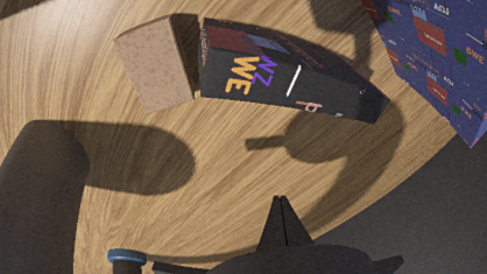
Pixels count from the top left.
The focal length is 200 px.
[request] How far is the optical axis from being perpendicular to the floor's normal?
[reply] 45°.
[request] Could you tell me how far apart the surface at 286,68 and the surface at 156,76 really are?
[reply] 0.070 meters.
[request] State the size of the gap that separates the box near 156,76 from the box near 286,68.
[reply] 0.009 meters.
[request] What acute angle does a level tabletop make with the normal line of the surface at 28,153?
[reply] 1°.
